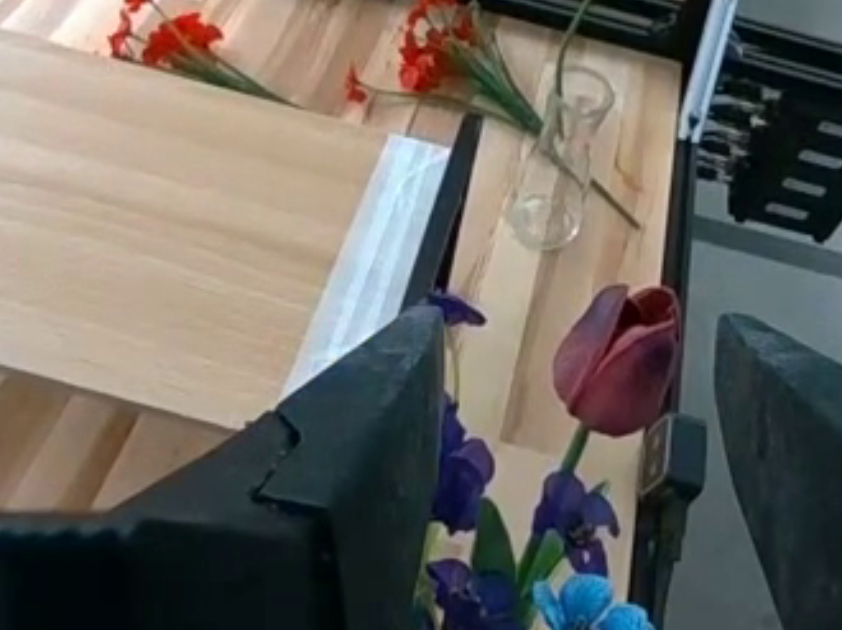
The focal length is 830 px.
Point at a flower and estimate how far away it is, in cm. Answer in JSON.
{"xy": [575, 511], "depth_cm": 24.6}
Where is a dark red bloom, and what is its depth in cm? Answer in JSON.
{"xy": [621, 345], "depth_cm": 23.7}
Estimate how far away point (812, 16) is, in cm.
231.1
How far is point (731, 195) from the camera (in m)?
0.925
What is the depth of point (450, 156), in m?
0.467
